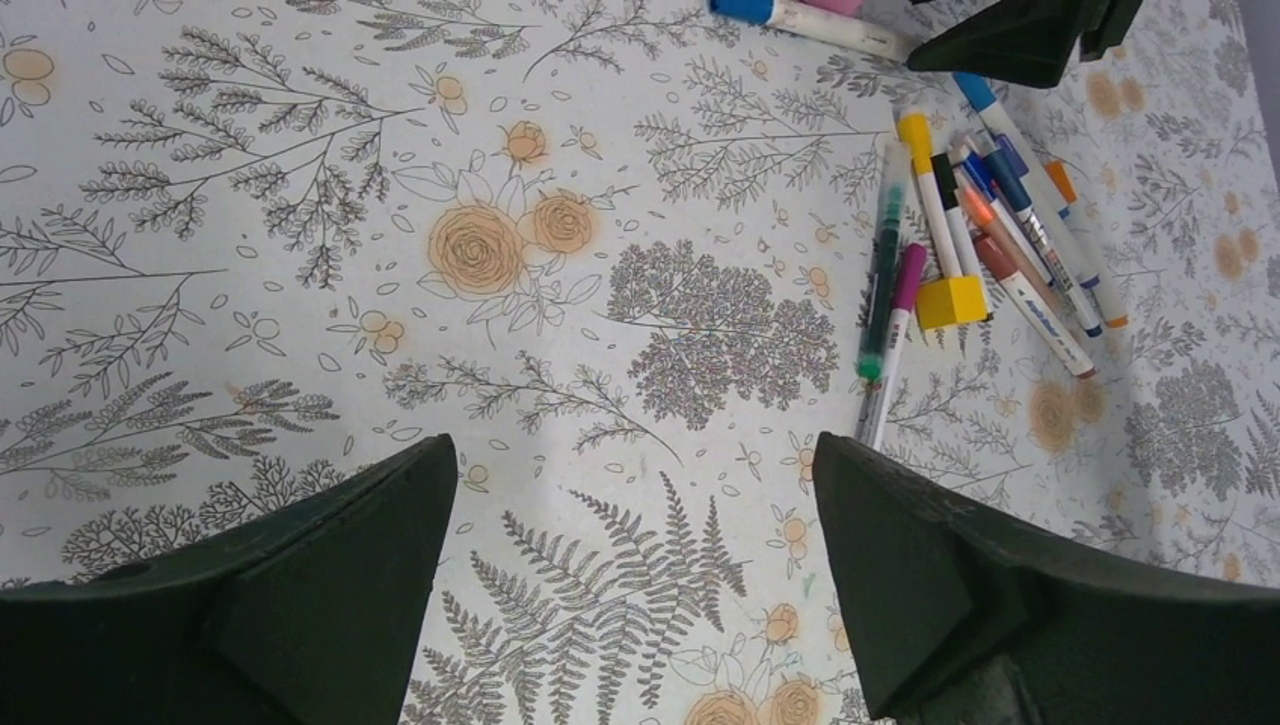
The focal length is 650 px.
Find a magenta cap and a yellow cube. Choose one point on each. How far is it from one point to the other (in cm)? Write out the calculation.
Magenta cap: at (913, 256), depth ≈ 36.6 cm
Yellow cube: at (948, 302), depth ≈ 35.5 cm
Gap in the image plane ≈ 3.1 cm
Depth gap = 36.6 − 35.5 = 1.1 cm
Total distance = √(gap in the image plane² + depth gap²) = √(3.1² + 1.1²) = 3.3 cm
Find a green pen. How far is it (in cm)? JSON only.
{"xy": [895, 180], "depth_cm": 37.4}
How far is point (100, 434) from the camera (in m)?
0.212
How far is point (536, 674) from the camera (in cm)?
25.8
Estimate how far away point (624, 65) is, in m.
0.315
